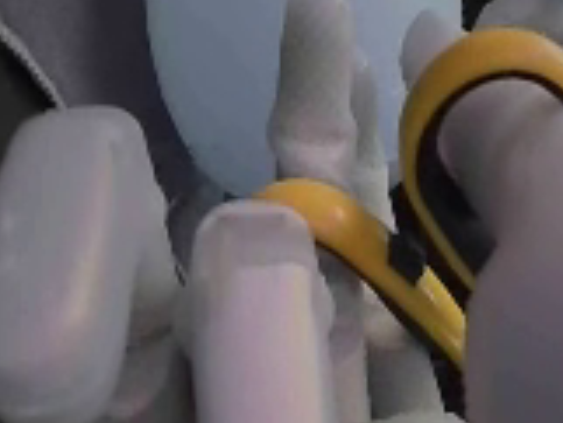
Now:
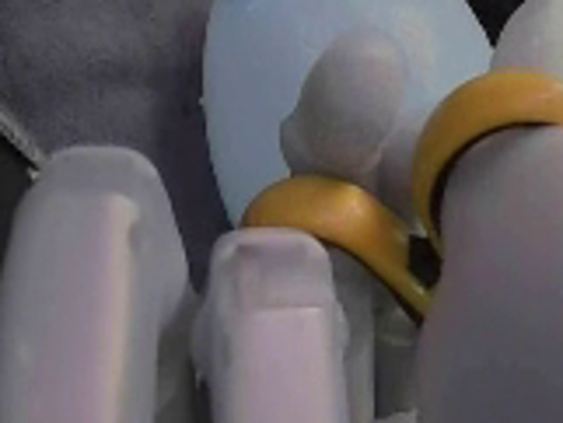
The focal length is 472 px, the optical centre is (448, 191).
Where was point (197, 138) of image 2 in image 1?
[134, 5]
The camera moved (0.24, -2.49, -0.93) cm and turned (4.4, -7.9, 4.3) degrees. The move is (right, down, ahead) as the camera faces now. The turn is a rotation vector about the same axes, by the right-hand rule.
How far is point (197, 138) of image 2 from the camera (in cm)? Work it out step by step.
Same point in image 1: (134, 5)
Lens distortion: too large to triangulate
Estimated depth ≈ 23.2 cm
